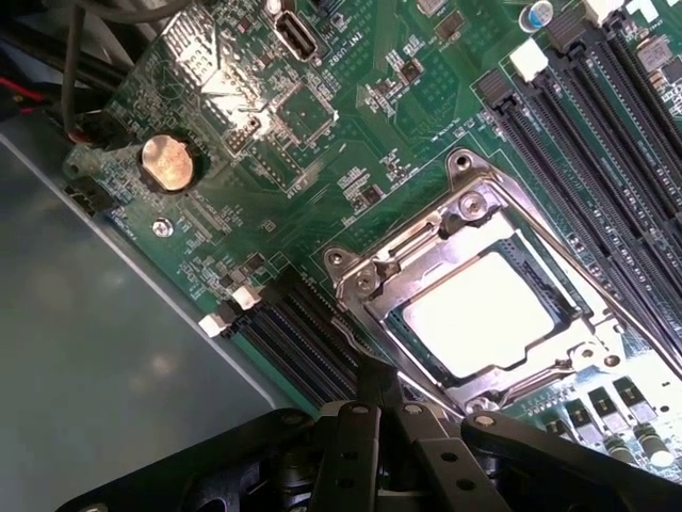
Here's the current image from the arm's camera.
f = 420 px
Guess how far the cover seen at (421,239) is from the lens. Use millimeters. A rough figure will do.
142 millimeters.

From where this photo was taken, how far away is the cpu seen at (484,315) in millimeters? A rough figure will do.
Roughly 148 millimeters from the viewpoint.

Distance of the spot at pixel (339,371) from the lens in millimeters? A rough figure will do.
That's 174 millimeters.

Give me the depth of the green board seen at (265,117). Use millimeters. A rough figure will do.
Somewhere near 141 millimeters.

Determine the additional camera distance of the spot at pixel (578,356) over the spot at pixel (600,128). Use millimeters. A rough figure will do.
The spot at pixel (578,356) sits 30 millimeters further back.

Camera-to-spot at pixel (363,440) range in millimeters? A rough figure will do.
About 90 millimeters from the camera.

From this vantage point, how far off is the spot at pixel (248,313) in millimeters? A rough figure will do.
That's 156 millimeters.

